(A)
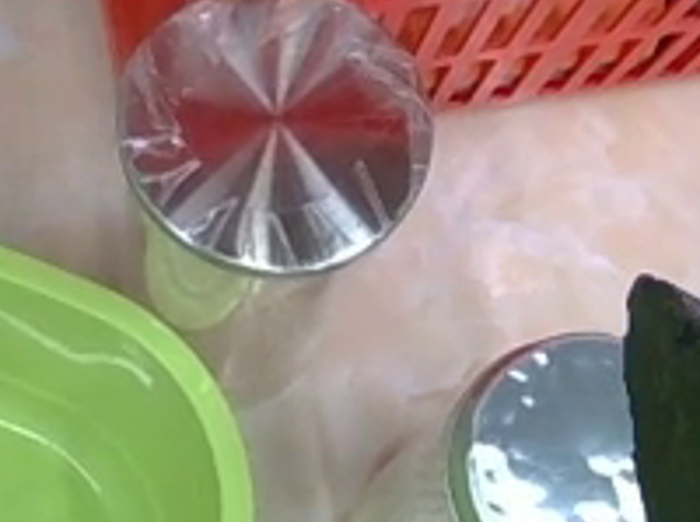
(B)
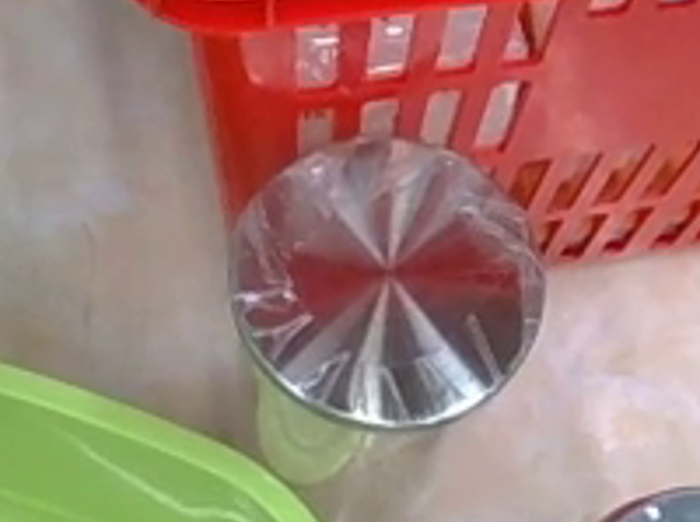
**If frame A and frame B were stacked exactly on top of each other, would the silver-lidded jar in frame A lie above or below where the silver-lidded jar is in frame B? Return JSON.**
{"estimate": "above"}

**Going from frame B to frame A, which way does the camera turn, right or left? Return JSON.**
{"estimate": "right"}

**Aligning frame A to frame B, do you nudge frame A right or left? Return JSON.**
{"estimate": "right"}

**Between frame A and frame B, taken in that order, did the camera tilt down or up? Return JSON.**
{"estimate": "up"}

